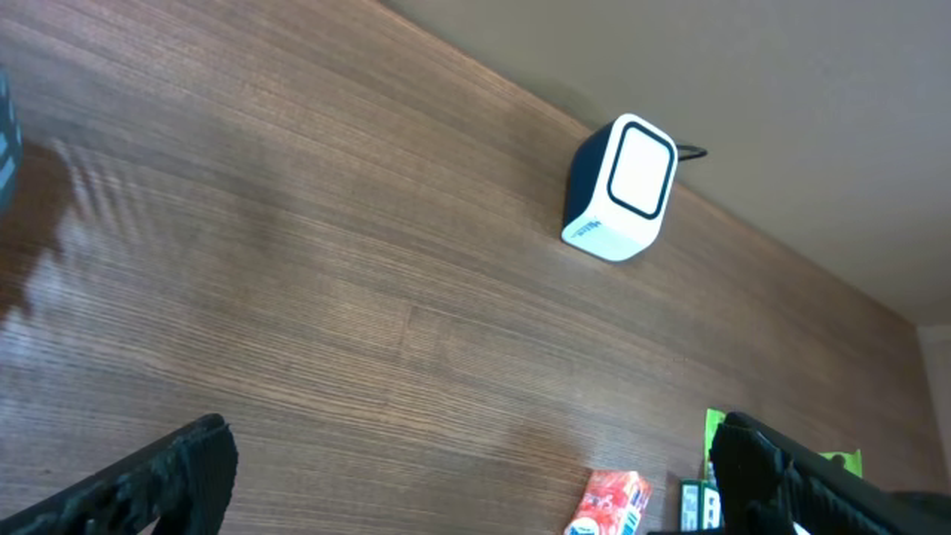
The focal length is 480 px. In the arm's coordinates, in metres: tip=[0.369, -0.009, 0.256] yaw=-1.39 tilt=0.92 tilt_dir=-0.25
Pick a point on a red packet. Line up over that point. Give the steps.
Red packet: at (612, 506)
Where the gripper would land: (277, 441)
Error right in the picture ≈ 0.267 m
Error up in the picture ≈ -0.048 m
Picture right, in the arm's axes = (cos(yaw), sin(yaw)) = (cos(-1.39), sin(-1.39)) = (0.180, -0.984)
Picture up, in the arm's axes = (-sin(yaw), cos(yaw)) = (0.984, 0.180)
Move = error right × picture right + error up × picture up = 0.267 × (0.180, -0.984) + (-0.048) × (0.984, 0.180) = (0.001, -0.271) m
Goal = tip + move = (0.369, -0.009) + (0.001, -0.271) = (0.370, -0.280) m
Length of the move = √(0.001² + (-0.271)²) = 0.271 m
Lined up before the move (within 0.02 m)? 0.271 ≥ 0.02, so no
